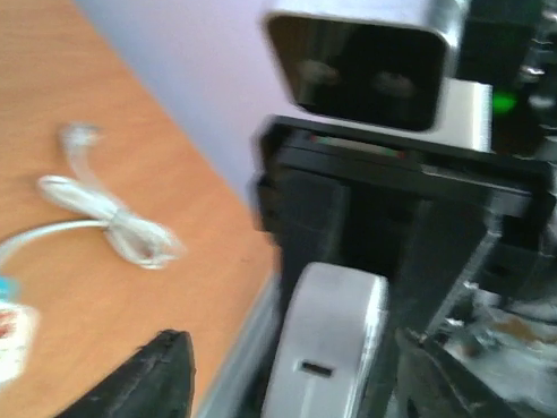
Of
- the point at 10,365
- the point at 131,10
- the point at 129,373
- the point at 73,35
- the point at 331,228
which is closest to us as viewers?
the point at 129,373

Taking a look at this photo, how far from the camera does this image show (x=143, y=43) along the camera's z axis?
792 millimetres

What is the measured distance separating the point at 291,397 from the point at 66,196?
1.573ft

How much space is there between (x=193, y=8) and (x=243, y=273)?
452mm

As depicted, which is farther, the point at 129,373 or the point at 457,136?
the point at 457,136

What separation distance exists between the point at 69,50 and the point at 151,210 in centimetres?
29.1

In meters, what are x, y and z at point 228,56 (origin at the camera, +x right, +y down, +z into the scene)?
(-0.087, -0.264, 0.759)

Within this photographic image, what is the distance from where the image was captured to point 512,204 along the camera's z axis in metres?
0.137

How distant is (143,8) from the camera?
0.767 metres

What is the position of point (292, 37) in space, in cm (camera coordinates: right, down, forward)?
(0.3, -4.1, 10.5)

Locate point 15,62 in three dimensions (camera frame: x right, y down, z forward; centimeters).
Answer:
(-35.0, -19.4, 58.8)

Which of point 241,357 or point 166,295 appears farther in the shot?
point 241,357

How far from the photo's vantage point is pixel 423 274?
0.385 ft

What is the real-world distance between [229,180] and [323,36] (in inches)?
29.89

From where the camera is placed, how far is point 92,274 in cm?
50.6

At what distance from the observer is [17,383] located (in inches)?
15.57

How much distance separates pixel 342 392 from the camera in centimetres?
8.8

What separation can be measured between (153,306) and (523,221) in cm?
47.6

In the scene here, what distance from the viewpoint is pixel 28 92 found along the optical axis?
57.9 cm

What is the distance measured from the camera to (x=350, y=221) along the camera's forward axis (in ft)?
0.443

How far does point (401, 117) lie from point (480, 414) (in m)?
0.086

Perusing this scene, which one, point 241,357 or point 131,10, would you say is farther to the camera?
point 131,10

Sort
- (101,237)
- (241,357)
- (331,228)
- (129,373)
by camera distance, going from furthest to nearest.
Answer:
(241,357), (101,237), (331,228), (129,373)
